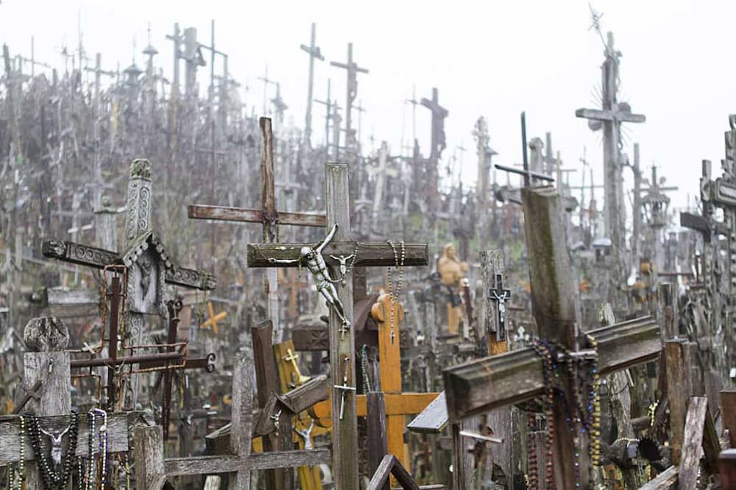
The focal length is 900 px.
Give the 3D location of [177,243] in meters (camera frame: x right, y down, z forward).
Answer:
(-6.07, -0.04, 28.66)

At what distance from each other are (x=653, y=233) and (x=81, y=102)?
975 inches

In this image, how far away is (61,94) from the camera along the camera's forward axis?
39969 mm

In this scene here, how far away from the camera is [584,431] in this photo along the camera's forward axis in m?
4.14

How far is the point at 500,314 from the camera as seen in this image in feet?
25.8

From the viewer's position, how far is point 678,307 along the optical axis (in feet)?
43.1

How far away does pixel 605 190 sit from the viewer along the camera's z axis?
20609 mm

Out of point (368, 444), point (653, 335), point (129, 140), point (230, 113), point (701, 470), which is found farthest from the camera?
point (230, 113)

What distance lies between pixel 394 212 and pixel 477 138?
20.2 feet

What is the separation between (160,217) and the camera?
3152 centimetres

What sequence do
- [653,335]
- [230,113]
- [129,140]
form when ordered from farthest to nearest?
[230,113], [129,140], [653,335]

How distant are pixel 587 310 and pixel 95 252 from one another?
64.9 feet

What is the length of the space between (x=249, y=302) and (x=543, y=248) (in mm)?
19955

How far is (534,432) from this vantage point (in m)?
4.96

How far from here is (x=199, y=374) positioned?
57.9 feet

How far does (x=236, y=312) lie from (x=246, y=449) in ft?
56.8

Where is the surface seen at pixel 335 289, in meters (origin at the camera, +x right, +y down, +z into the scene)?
(-0.25, 0.34, 6.85)

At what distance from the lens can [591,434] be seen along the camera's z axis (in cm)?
416

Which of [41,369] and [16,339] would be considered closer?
[41,369]

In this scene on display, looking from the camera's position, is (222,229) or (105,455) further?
(222,229)

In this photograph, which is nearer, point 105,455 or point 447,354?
point 105,455

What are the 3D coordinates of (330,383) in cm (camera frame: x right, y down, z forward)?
(-30, 111, 723)

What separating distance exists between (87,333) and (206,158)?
21.7 meters
